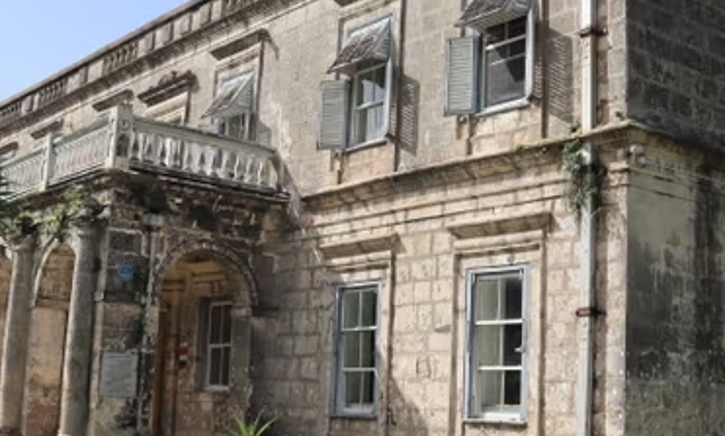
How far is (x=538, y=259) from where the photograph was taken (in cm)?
1238

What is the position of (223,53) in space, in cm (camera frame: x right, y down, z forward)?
(-233, -276, 1880)

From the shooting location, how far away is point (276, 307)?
16476 millimetres

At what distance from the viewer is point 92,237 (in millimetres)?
15061

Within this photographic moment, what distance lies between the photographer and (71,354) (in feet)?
48.4

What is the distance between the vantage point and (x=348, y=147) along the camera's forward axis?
614 inches

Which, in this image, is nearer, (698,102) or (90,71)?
(698,102)

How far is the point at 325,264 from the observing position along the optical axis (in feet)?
51.4

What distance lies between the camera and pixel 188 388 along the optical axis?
1812 cm

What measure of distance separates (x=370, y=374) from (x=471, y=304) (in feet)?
7.19

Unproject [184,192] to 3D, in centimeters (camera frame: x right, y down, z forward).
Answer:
(-245, -36, 1560)

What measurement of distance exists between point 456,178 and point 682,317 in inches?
128

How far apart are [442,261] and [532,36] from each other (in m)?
2.95

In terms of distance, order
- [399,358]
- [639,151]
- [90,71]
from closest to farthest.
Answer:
1. [639,151]
2. [399,358]
3. [90,71]

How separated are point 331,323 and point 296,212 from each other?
1961 millimetres

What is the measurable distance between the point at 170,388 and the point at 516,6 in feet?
30.3

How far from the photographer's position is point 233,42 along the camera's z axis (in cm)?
1845

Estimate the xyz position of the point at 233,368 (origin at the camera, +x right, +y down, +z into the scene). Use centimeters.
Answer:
(-188, 220, 1663)

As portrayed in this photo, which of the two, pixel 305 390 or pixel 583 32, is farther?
pixel 305 390

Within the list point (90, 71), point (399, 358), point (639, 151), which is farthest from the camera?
point (90, 71)

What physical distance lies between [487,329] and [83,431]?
552 centimetres

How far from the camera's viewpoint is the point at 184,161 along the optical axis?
15.8 m
